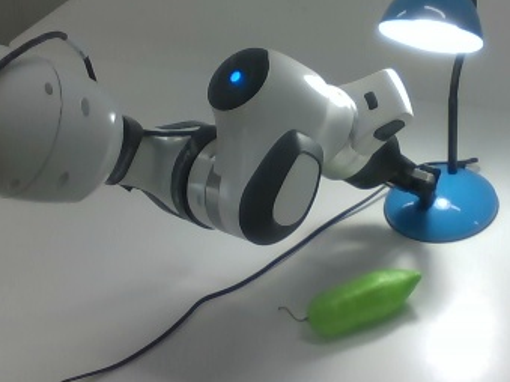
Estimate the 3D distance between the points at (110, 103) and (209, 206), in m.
0.194
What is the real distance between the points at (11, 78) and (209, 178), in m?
0.255
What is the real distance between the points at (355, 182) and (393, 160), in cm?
4.7
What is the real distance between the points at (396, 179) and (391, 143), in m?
0.059
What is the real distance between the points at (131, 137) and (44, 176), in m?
0.196
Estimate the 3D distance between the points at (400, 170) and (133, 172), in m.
0.293
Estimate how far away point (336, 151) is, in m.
0.900
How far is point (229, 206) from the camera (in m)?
0.831
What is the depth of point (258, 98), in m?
0.811
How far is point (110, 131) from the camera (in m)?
0.681
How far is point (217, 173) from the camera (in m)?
0.843
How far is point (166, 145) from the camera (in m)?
0.887
